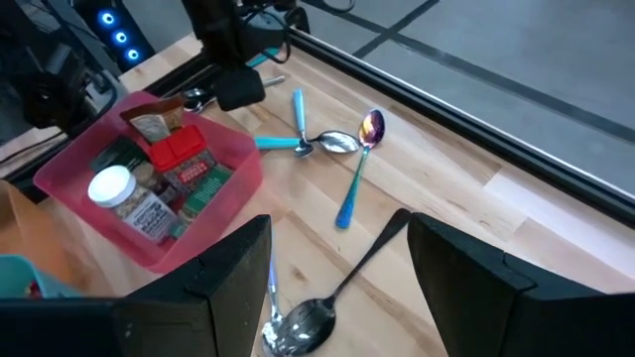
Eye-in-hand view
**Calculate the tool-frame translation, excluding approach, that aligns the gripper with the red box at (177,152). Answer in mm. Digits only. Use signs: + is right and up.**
[-172, -50]

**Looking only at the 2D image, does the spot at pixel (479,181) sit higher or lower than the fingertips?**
higher

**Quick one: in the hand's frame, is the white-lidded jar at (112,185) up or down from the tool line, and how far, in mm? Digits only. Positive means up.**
-68

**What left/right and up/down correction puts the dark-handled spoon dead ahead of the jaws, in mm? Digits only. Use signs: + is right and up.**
[-17, -186]

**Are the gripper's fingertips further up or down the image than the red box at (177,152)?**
down

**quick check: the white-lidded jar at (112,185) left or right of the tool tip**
left

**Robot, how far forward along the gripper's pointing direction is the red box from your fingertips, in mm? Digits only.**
266

